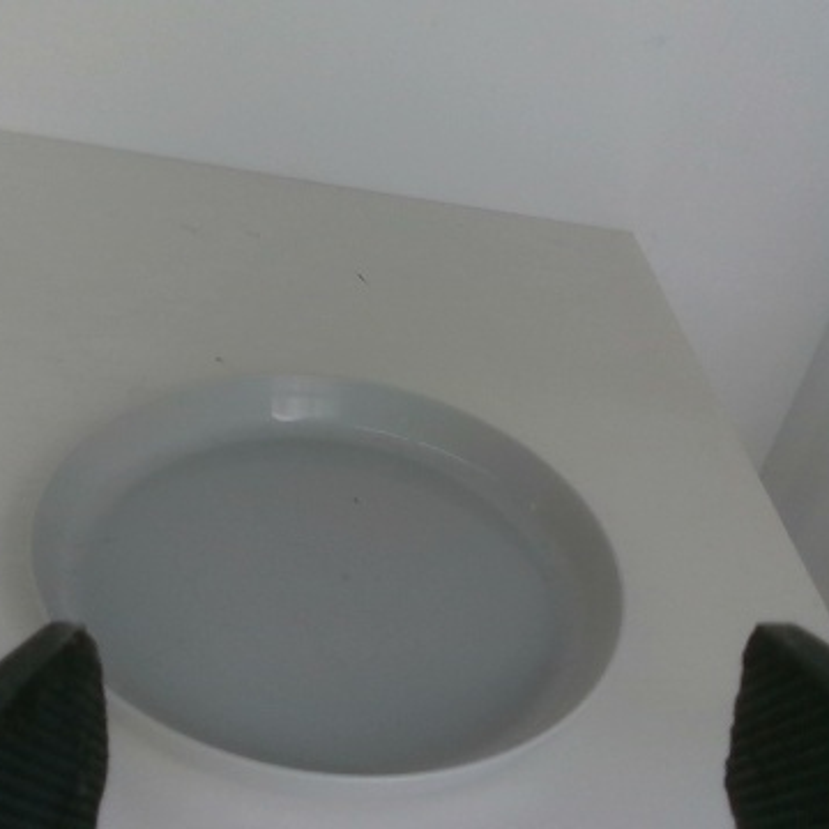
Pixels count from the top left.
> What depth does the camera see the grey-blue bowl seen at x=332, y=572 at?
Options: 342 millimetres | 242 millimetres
342 millimetres
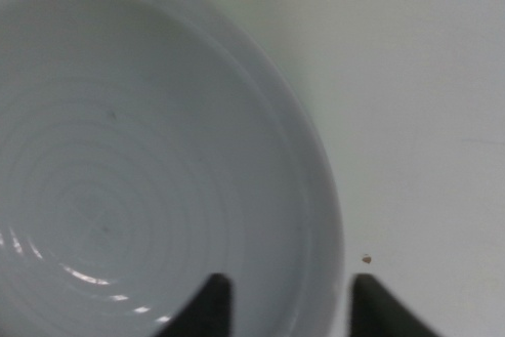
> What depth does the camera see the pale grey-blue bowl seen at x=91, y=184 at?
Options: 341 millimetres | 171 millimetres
171 millimetres
